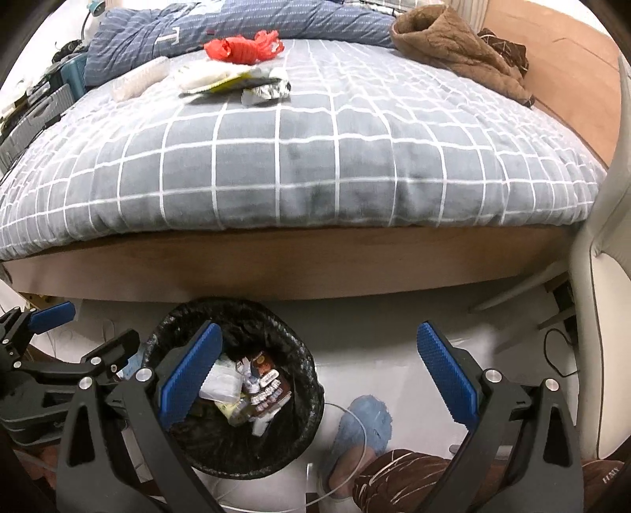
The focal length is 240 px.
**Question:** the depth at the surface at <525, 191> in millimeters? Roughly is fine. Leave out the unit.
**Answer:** 195

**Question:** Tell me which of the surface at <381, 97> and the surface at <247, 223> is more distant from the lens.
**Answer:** surface at <381, 97>

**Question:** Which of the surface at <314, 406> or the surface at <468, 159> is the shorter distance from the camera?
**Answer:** surface at <468, 159>

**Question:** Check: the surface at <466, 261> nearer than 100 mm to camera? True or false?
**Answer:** False.

